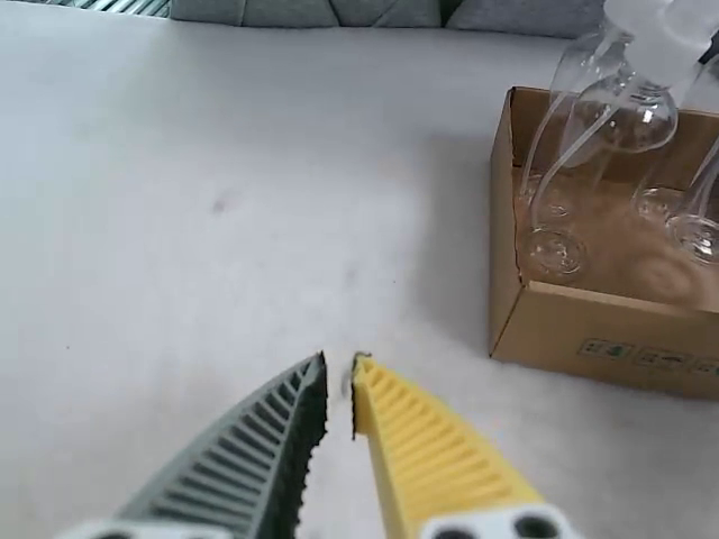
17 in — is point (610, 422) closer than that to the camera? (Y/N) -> Y.
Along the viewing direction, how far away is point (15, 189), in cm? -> Roughly 35.8 cm.
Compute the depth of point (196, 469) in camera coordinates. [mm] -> Roughly 90 mm.
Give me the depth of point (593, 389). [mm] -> Roughly 268 mm.
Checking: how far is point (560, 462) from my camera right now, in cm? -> Roughly 24.2 cm.
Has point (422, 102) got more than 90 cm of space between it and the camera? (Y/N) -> N.
